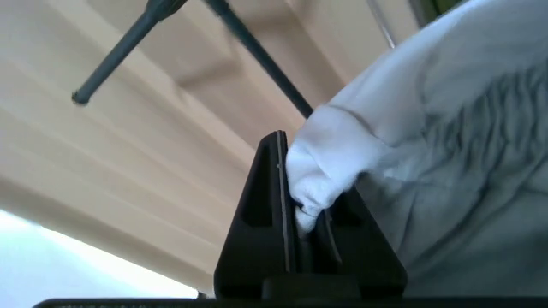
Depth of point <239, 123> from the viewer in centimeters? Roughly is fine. 67 cm
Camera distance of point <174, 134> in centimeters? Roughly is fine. 71 cm
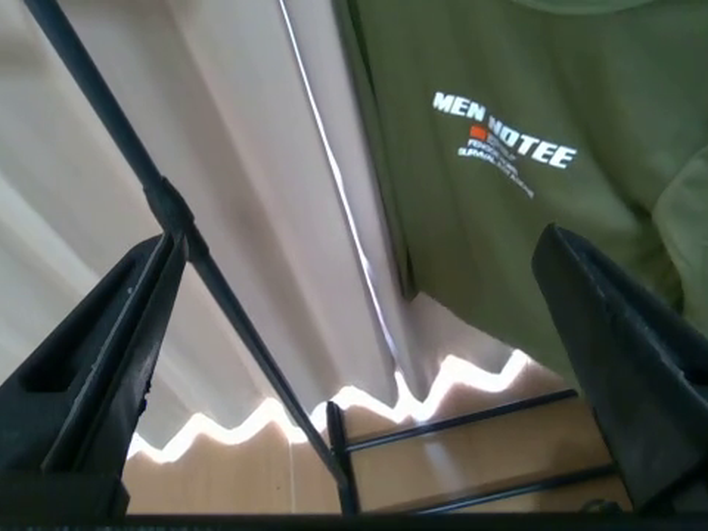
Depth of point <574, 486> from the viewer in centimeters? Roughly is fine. 96 cm
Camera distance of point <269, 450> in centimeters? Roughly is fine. 116 cm
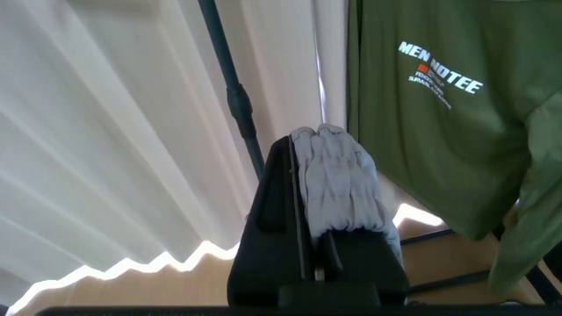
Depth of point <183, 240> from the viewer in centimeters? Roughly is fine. 106 cm
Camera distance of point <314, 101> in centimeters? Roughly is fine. 61 cm
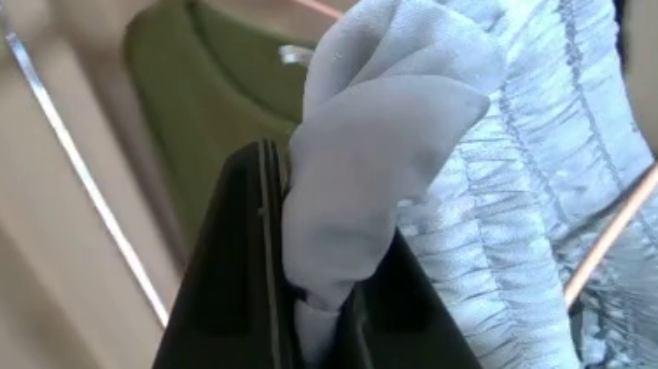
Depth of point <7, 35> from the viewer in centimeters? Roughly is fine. 47 cm
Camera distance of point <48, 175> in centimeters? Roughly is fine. 55 cm
